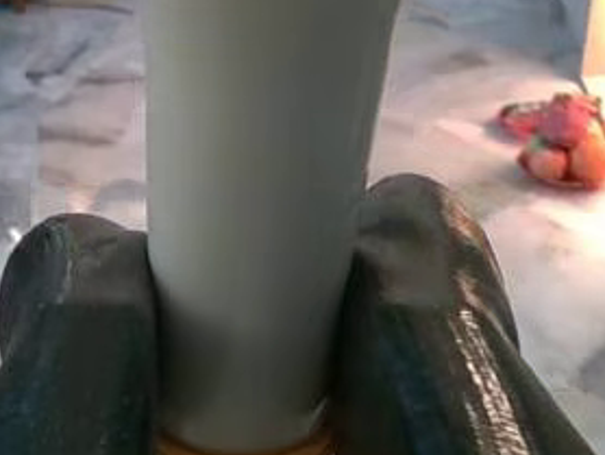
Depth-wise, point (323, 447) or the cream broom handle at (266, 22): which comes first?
cream broom handle at (266, 22)
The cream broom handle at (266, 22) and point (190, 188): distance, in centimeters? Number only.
1.8
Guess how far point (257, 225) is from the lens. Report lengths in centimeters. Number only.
7.8
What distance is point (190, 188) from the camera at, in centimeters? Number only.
7.7
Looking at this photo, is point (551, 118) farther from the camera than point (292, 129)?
yes
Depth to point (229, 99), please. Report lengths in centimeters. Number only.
7.0
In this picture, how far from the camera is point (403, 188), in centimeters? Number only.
10.6
